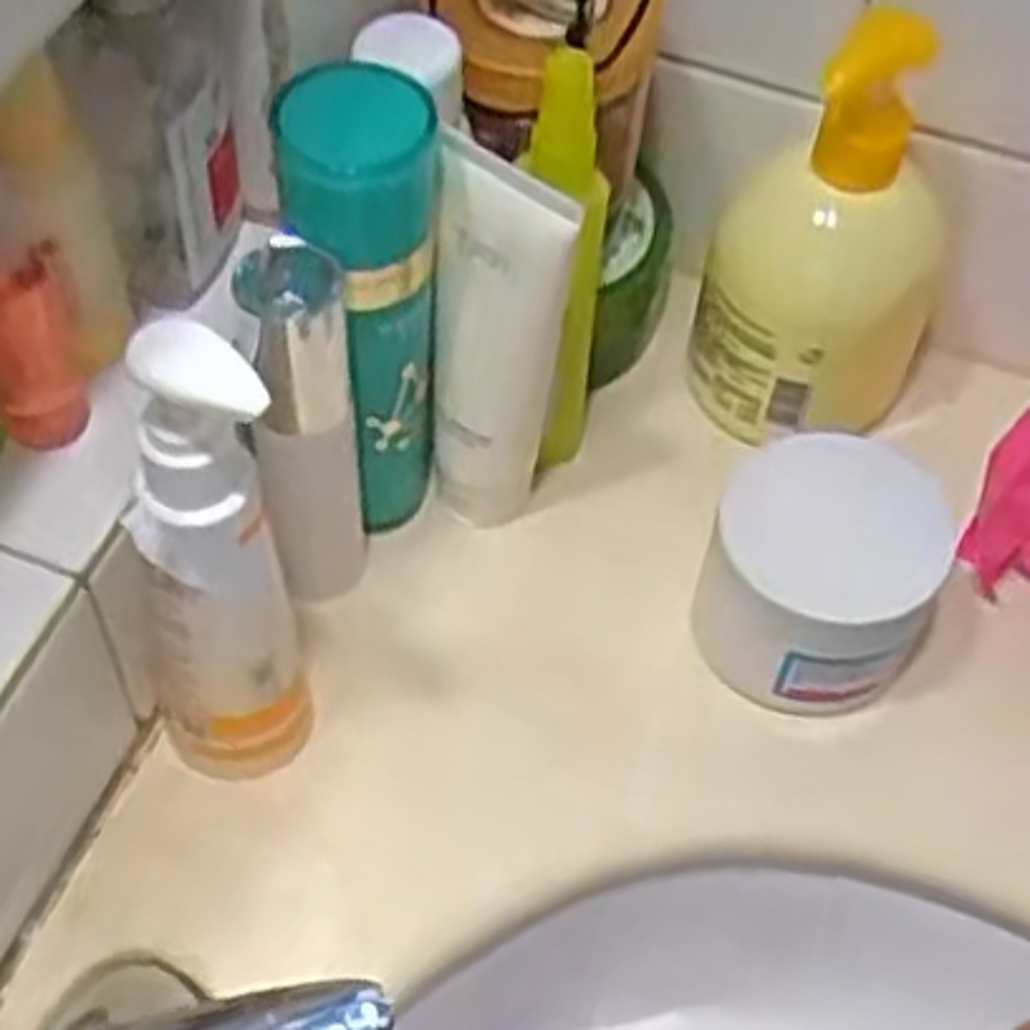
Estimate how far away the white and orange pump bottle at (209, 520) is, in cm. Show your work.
Opposite edges: (177, 315), (243, 779)
Actual span ≈ 14.1 cm
Apparent span = √((243 − 177)² + (779 − 315)²) = 469 px
Focal length ≈ 1490 px
Depth = focal length × actual span / apparent span = 1490 × 14.1 / 469 = 44.8 cm
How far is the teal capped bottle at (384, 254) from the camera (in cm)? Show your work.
Opposite edges: (344, 60), (390, 531)
Actual span ≈ 15.9 cm
Apparent span = √((390 − 344)² + (531 − 60)²) = 473 px
Depth = focal length × actual span / apparent span = 1490 × 15.9 / 473 = 50.1 cm
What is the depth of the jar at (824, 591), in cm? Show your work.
Opposite edges: (824, 432), (824, 715)
Actual span ≈ 9.9 cm
Apparent span = 715 − 432 = 283 px
Depth = focal length × actual span / apparent span = 1490 × 9.9 / 283 = 52.1 cm
